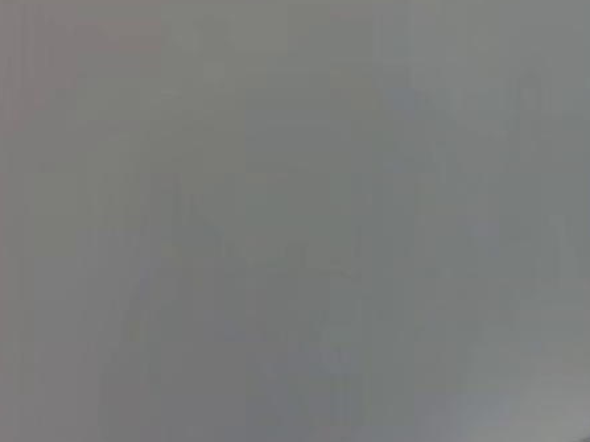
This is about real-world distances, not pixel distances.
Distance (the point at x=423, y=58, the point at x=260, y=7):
120 mm.
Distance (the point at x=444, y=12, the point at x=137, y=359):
259 mm.
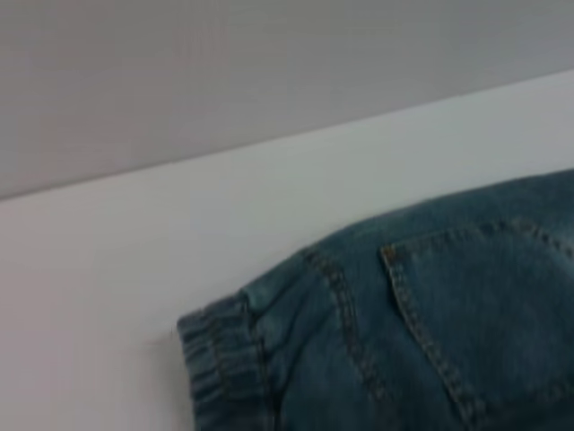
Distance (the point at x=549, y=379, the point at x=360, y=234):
130 mm.
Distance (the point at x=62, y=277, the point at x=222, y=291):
105 mm.
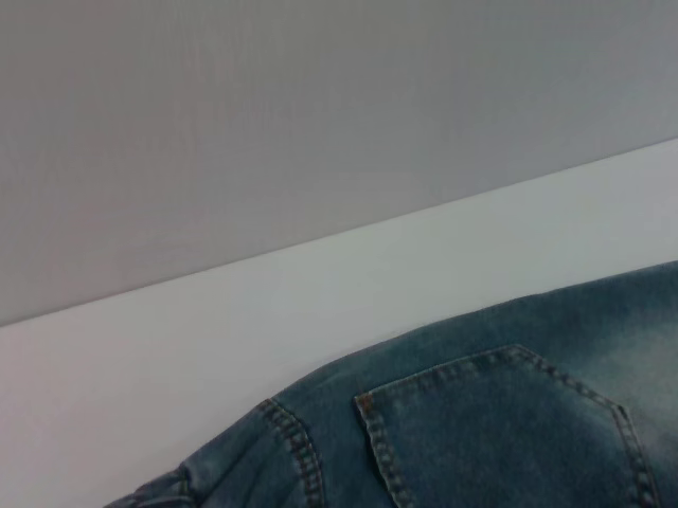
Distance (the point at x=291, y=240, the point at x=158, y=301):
98 mm.
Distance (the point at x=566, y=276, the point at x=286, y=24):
235 mm.
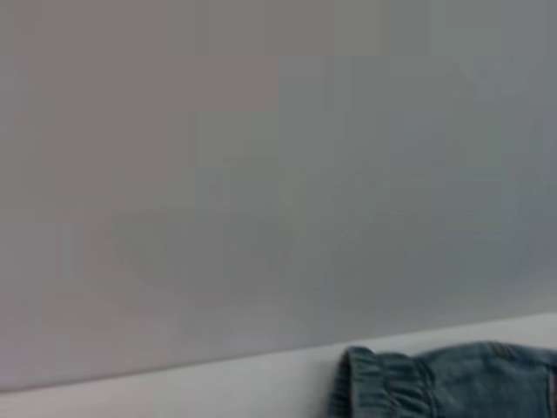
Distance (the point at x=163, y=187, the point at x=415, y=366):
192 mm.
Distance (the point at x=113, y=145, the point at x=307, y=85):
79 mm.
